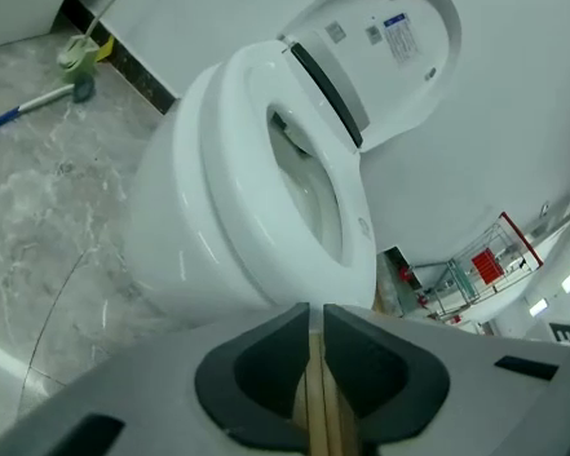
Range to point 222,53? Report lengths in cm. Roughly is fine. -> I'd say 47 cm.
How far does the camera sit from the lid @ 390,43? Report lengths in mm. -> About 337 mm.
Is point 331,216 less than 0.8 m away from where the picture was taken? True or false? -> true
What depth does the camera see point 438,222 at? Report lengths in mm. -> 930 mm or so.
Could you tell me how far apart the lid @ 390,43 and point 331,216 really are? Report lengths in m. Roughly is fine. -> 0.51 m
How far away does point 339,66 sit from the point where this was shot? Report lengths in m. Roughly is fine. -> About 0.38 m from the camera.
